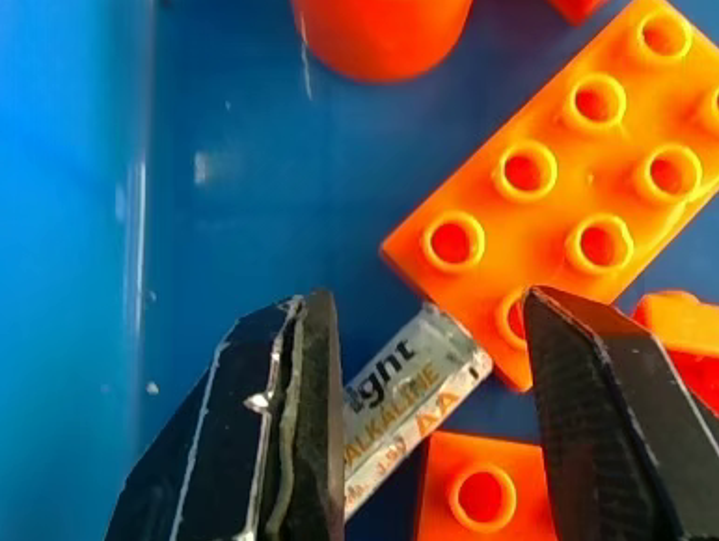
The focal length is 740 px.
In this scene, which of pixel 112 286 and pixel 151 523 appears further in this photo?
pixel 112 286

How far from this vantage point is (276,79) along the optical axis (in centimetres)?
12.4

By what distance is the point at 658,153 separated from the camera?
0.11 metres

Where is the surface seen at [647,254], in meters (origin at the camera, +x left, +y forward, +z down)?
(-0.042, 0.108, -0.002)

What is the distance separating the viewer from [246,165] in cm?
12.2

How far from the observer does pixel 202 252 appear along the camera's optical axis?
120 millimetres

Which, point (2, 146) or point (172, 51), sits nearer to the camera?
point (2, 146)

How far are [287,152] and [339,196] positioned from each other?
0.01 metres

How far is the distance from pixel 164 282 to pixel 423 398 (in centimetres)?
4.6

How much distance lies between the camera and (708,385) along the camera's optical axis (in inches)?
4.20

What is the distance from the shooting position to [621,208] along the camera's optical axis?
10.9 cm

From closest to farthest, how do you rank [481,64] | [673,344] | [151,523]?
[151,523] → [673,344] → [481,64]

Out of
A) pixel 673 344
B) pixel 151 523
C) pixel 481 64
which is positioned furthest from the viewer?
pixel 481 64

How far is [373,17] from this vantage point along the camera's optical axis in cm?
10.1

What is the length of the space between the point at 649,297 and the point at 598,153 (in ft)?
0.07

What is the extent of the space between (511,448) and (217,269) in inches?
2.11

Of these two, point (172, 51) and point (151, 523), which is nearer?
point (151, 523)

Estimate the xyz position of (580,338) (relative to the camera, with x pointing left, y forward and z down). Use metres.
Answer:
(-0.023, 0.078, 0.007)

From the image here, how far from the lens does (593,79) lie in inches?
4.24

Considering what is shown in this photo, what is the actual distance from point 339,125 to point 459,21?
2.6 cm

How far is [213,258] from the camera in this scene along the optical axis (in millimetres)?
120

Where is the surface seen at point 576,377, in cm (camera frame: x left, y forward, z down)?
(-2.3, 7.8, 1.1)

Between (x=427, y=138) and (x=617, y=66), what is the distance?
32 millimetres
